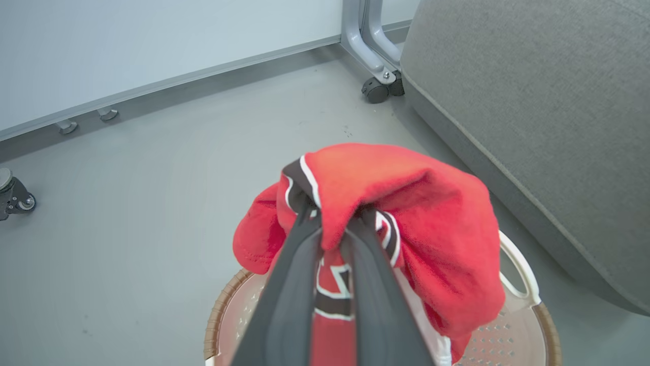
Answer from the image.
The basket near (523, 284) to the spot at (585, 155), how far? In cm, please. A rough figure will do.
Around 16 cm
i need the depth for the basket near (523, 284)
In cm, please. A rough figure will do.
Around 26 cm
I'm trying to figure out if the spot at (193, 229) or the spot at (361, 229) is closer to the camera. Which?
The spot at (361, 229)
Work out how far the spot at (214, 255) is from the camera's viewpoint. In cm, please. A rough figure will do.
Around 40 cm
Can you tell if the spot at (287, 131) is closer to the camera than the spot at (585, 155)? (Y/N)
N
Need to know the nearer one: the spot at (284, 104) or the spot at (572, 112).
The spot at (572, 112)
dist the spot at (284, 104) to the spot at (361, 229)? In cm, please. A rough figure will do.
Around 57 cm
